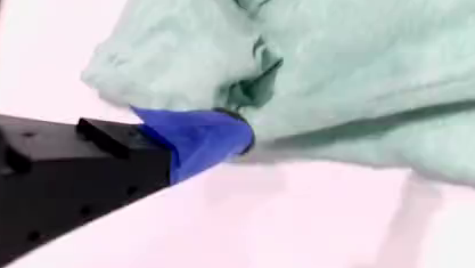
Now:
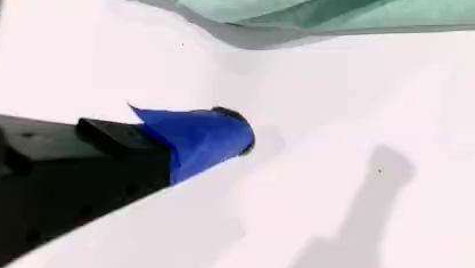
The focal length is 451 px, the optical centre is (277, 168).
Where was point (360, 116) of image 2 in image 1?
[338, 208]
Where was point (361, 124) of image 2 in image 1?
[340, 215]
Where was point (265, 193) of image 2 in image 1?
out of view
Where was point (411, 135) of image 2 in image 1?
[384, 224]
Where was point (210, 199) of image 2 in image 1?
out of view
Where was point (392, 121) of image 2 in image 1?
[366, 212]
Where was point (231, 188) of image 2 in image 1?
out of view
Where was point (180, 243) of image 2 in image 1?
out of view
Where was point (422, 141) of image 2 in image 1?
[394, 230]
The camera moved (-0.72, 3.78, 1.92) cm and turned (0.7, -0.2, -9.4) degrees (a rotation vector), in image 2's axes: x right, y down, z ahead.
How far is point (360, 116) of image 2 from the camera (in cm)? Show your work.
In image 1: (338, 208)
Lens distortion: small
Without the rotation = (338, 208) rotated by (-0.7, 0.2, 9.4) degrees = (332, 223)
Shift in y = 223 − 116 = 107 px
Pixels from centre = 223 − 168 = 55 px
Depth = (focal length × move down − pixels from centre × move ahead) / shift = (451 × 3.78 − 55 × 1.92) / 107 = (1704.78 − 105.6) / 107 = 1599.18 / 107 = 14.9 cm
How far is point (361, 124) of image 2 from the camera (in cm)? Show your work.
In image 1: (340, 215)
Lens distortion: small
Without the rotation = (340, 215) rotated by (-0.7, 0.2, 9.4) degrees = (333, 230)
Shift in y = 230 − 124 = 106 px
Pixels from centre = 230 − 168 = 62 px
Depth = (focal length × move down − pixels from centre × move ahead) / shift = (451 × 3.78 − 62 × 1.92) / 106 = (1704.78 − 119.04) / 106 = 1585.74 / 106 = 15.0 cm
